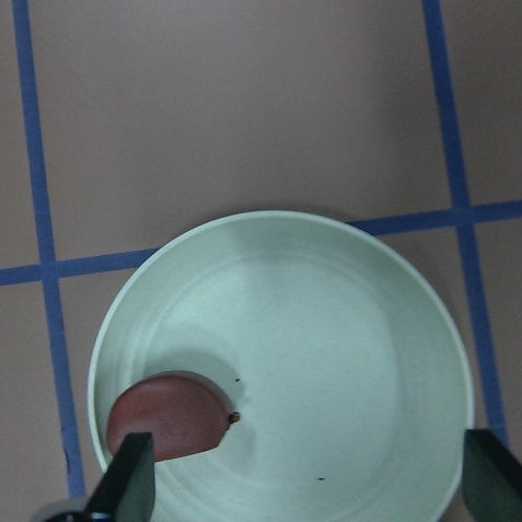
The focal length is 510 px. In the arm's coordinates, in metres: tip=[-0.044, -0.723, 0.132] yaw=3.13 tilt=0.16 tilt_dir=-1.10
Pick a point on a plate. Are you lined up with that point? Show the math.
Plate: at (332, 346)
Spot straight below the gripper: (304, 371)
Error right in the picture ≈ 0.016 m
Error up in the picture ≈ 0.014 m
Picture right, in the arm's axes = (cos(yaw), sin(yaw)) = (cos(3.13), sin(3.13)) = (-1.000, 0.012)
Picture up, in the arm's axes = (-sin(yaw), cos(yaw)) = (-0.012, -1.000)
Move = error right × picture right + error up × picture up = 0.016 × (-1.000, 0.012) + 0.014 × (-0.012, -1.000) = (-0.016, -0.014) m
New position = tip + move = (-0.044, -0.723) + (-0.016, -0.014) = (-0.060, -0.737) m
Length of the move = √((-0.016)² + (-0.014)²) = 0.021 m
Lined up (within 0.02 m)? 0.021 ≥ 0.02, so no
